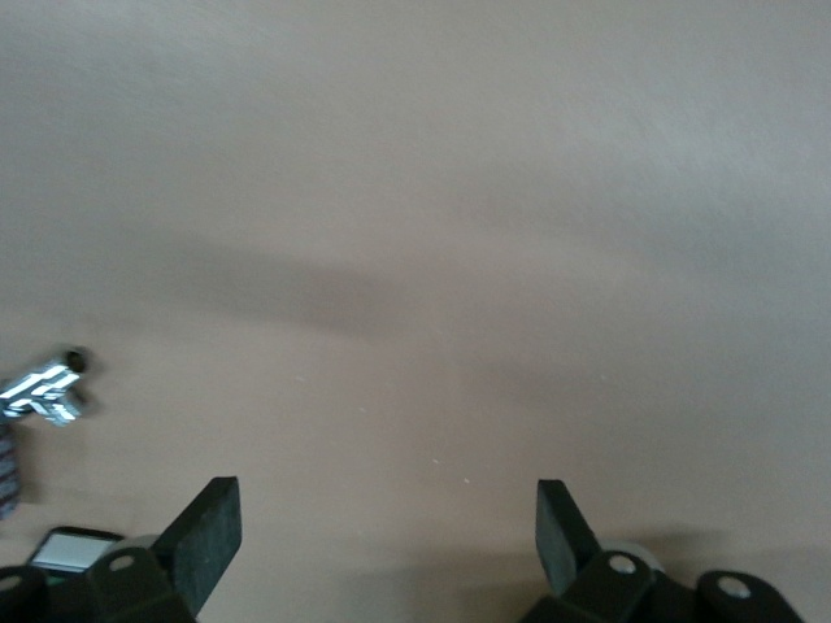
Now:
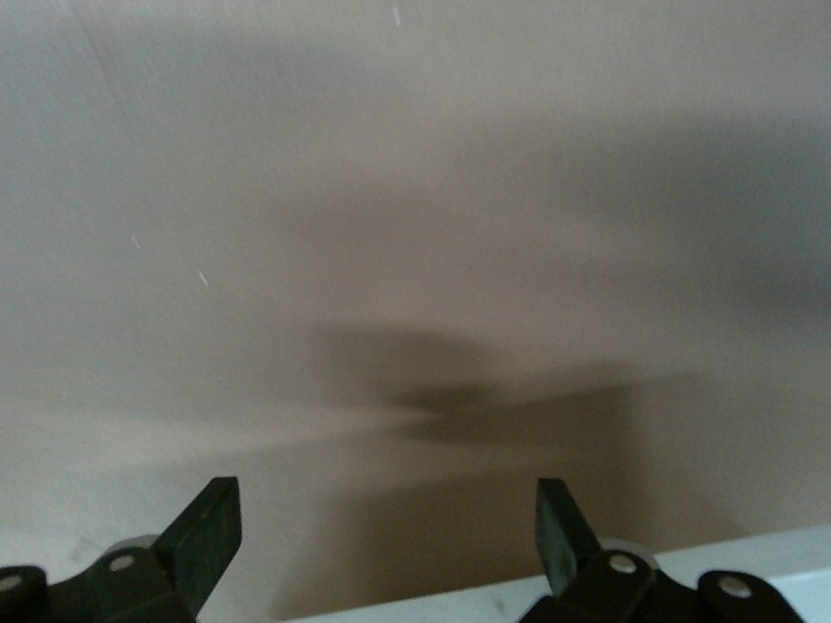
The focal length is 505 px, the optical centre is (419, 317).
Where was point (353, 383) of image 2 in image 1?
[534, 537]
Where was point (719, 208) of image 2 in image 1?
[746, 464]
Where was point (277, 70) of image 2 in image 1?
[539, 394]
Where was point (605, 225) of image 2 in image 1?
[687, 469]
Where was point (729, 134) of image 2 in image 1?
[753, 434]
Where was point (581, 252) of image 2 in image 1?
[672, 480]
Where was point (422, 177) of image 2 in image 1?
[598, 442]
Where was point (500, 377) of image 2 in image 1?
[617, 538]
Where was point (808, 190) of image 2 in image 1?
[791, 459]
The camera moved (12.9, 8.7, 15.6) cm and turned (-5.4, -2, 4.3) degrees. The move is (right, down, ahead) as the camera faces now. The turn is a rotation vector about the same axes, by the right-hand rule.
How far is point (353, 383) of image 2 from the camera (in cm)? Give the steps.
Match in image 1: (534, 537)
Lens distortion: small
Without the rotation = (534, 537) rotated by (5.4, 2, -4.3) degrees = (562, 475)
Shift in x = 562 - 353 = 209 px
Pixels from centre = 562 - 419 = 143 px
Depth = (focal length × move right - pixels from centre × move ahead) / shift = (505 × 12.9 - 143 × 15.6) / 209 = (6514.5 - 2230.8) / 209 = 4283.7 / 209 = 20.5 cm
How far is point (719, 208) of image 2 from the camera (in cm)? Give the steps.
Match in image 1: (746, 464)
Lens distortion: small
Without the rotation = (746, 464) rotated by (5.4, 2, -4.3) degrees = (773, 391)
Shift in y = 391 - 208 = 183 px
Pixels from centre = 391 - 317 = 74 px
Depth = (focal length × move down - pixels from centre × move ahead) / shift = (505 × 8.7 - 74 × 15.6) / 183 = (4393.5 - 1154.4) / 183 = 3239.1 / 183 = 17.7 cm
